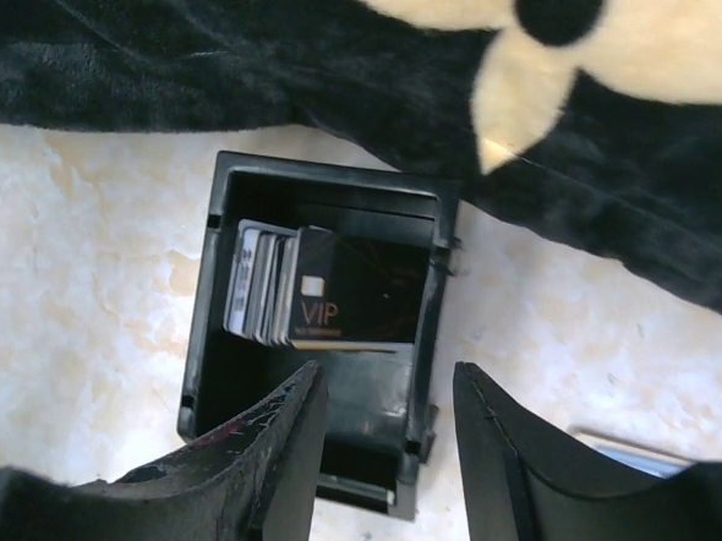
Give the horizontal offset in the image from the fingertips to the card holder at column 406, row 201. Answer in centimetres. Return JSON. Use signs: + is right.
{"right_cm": 0.5}
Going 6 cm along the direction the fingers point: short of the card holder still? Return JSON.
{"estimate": true}
